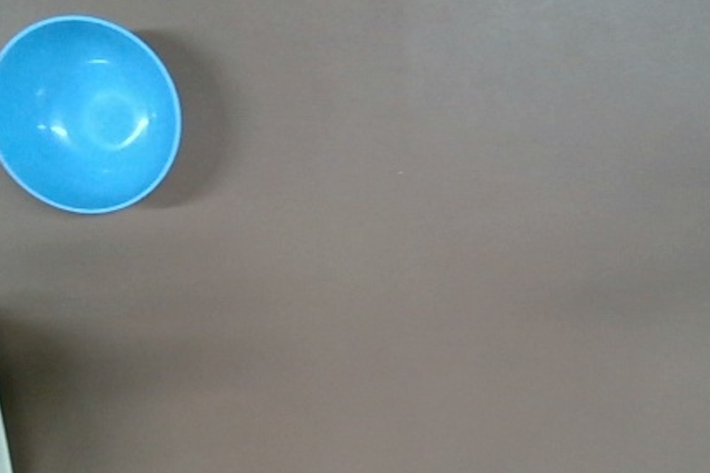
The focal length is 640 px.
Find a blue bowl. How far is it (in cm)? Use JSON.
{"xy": [81, 101], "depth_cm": 48.1}
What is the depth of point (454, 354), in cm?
56.5
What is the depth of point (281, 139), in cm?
50.9
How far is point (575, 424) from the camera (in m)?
0.590
